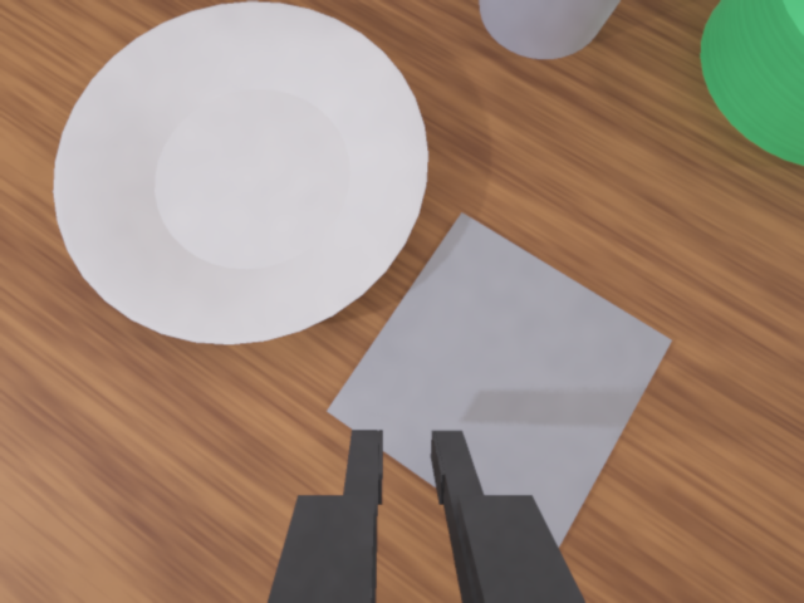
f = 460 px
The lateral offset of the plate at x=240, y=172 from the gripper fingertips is 74 mm to the left.
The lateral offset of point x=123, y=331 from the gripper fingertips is 123 mm to the left.
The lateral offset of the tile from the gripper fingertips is 43 mm to the right.
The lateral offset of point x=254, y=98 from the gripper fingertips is 70 mm to the left.
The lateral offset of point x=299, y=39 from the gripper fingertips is 47 mm to the left.
